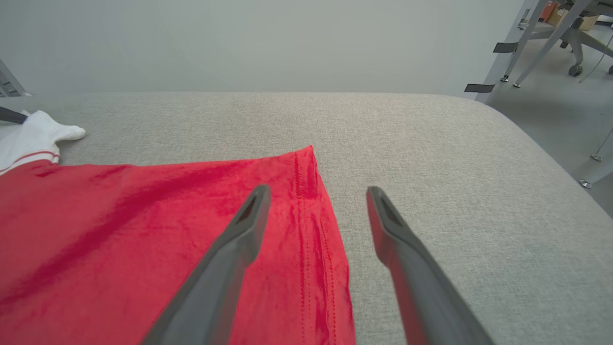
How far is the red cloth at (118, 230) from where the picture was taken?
7.1 in.
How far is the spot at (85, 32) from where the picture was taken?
19.5 in.
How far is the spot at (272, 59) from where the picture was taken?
20.3 in.
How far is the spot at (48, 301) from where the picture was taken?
5.8 in.
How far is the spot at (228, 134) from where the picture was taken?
10.7 in.
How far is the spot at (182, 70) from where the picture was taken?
21.4 in.
